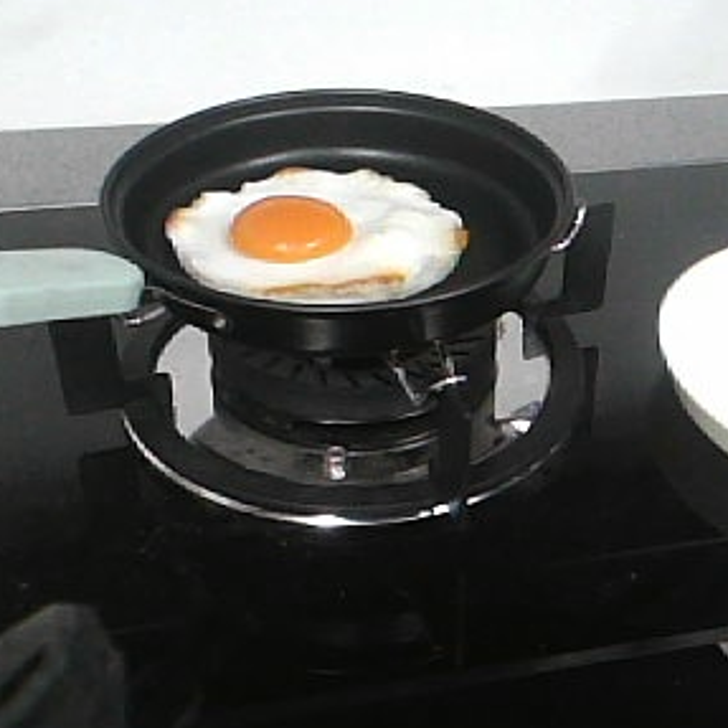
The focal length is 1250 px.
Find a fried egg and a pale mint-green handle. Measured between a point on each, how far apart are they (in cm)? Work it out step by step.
Fried egg: pixel (303, 234), depth ≈ 43.4 cm
Pale mint-green handle: pixel (6, 285), depth ≈ 33.0 cm
Difference in the image plane ≈ 6.7 cm
Depth difference = 43.4 - 33.0 = 10.4 cm
Total distance = sqrt(difference in the image plane^2 + depth difference^2) = sqrt(6.7^2 + 10.4^2) = 12.4 cm
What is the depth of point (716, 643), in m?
0.392
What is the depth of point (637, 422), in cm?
48.0
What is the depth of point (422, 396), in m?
0.399
